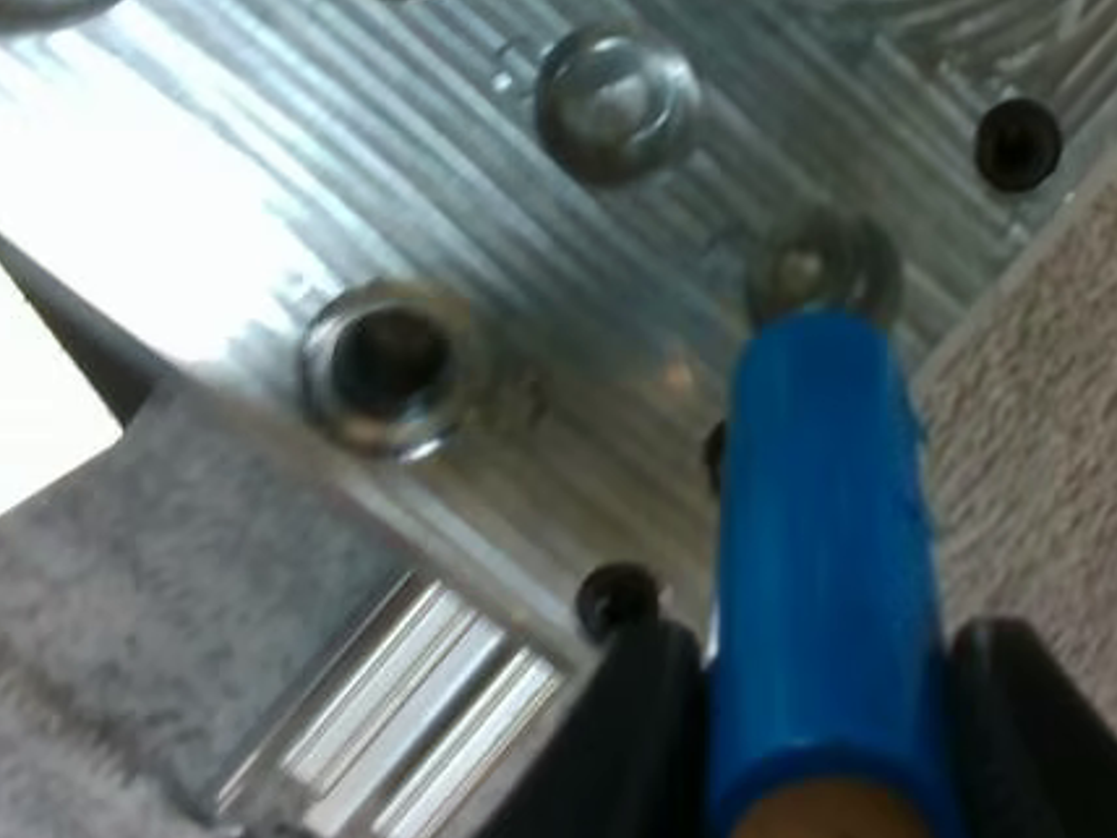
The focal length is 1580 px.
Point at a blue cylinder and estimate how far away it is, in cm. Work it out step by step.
Location: (828, 672)
Opposite edges: (719, 597), (935, 597)
Size in the image = 935 − 719 = 216 px
Real size ≈ 1.4 cm
Depth = focal length × real size / size in the image = 1580 × 1.4 / 216 = 10.2 cm
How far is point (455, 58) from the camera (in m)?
0.165
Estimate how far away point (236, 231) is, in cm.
16.4
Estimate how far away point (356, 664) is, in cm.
21.1
